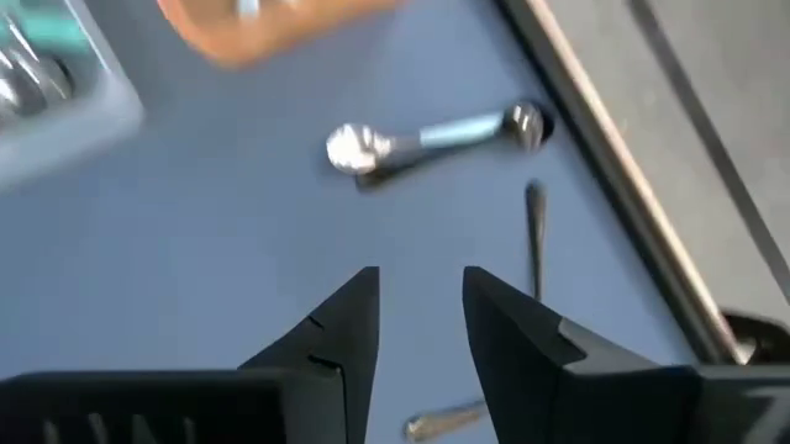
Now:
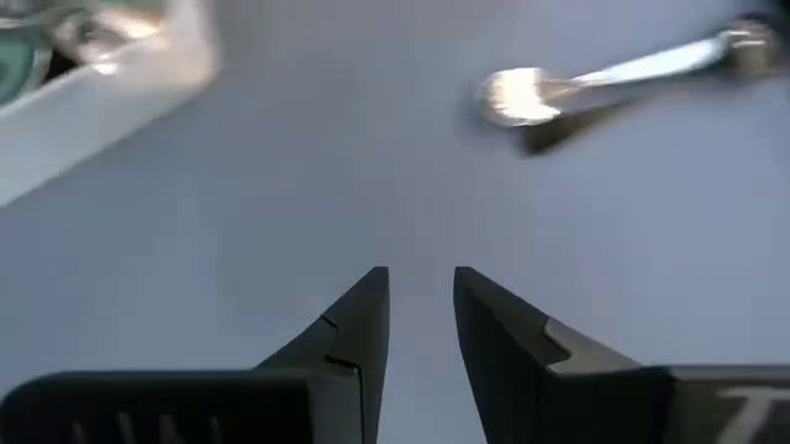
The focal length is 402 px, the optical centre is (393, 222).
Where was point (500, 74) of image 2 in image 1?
[343, 130]
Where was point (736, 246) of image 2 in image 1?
[513, 258]
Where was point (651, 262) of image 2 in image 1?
[449, 266]
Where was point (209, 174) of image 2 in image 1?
[130, 188]
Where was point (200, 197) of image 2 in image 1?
[123, 204]
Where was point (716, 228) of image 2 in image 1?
[499, 245]
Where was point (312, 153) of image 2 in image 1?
[206, 178]
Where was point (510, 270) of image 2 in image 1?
[344, 266]
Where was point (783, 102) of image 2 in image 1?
[550, 160]
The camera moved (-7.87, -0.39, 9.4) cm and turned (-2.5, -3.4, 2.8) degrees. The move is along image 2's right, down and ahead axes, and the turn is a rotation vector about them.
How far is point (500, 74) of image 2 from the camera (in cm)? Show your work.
Match in image 1: (343, 130)
Lens distortion: small
Corrected for the turn = (343, 130) rotated by (2.5, 3.4, -2.8) degrees = (362, 114)
Parallax in x = 362 − 500 = -138 px
Pixels from centre = 362 − 393 = -31 px
Depth = (focal length × move right − pixels from centre × move ahead) ÷ parallax = (402 × (-7.87) − (-31) × 9.4) ÷ (-138) = (-3163.74 − (-291.4)) ÷ (-138) = -2872.34 ÷ (-138) = 20.8 cm
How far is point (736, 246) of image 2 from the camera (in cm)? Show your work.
Match in image 1: (513, 258)
Lens distortion: small
Corrected for the turn = (513, 258) rotated by (2.5, 3.4, -2.8) degrees = (540, 234)
Parallax in x = 540 − 736 = -196 px
Pixels from centre = 540 − 393 = 147 px
Depth = (focal length × move right − pixels from centre × move ahead) ÷ parallax = (402 × (-7.87) − 147 × 9.4) ÷ (-196) = (-3163.74 − 1381.8) ÷ (-196) = -4545.54 ÷ (-196) = 23.2 cm
